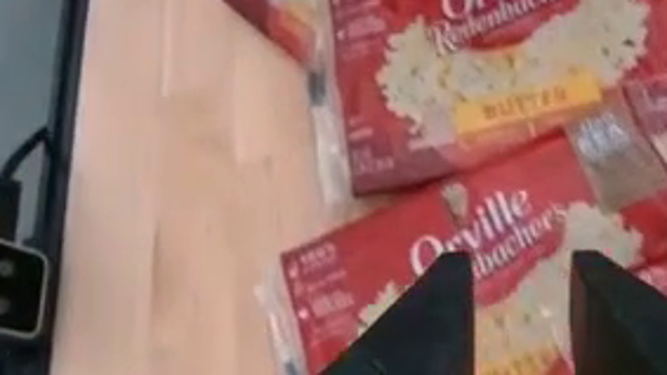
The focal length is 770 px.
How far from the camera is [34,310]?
15.17 inches

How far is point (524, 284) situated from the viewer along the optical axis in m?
0.278

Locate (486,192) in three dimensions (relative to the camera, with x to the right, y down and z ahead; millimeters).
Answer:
(61, 2, 295)

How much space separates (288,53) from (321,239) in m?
0.108

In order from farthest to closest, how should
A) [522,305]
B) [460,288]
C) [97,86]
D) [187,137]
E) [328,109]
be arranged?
[97,86] > [187,137] > [328,109] > [522,305] > [460,288]

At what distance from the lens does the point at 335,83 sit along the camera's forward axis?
13.50 inches

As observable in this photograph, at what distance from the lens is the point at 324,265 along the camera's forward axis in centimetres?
31.6

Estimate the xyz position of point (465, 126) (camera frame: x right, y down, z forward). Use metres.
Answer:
(0.056, -0.026, 0.315)

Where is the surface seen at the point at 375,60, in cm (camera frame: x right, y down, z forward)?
(1.9, -5.6, 33.6)

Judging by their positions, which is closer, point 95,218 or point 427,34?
point 427,34

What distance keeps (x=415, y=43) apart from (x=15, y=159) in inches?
9.03

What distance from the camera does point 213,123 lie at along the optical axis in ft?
1.305

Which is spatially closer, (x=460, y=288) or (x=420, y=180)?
(x=460, y=288)

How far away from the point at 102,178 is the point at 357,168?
0.511 ft

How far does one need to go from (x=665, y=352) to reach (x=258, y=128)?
1.057 feet

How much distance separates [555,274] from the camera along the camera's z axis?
0.274m

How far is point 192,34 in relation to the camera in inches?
16.96

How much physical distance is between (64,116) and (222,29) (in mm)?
104

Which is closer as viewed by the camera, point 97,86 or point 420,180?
point 420,180

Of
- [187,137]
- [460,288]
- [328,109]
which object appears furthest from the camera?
[187,137]

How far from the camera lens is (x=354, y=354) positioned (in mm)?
74

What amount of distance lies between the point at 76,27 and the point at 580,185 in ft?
1.081

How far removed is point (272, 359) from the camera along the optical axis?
0.330 metres
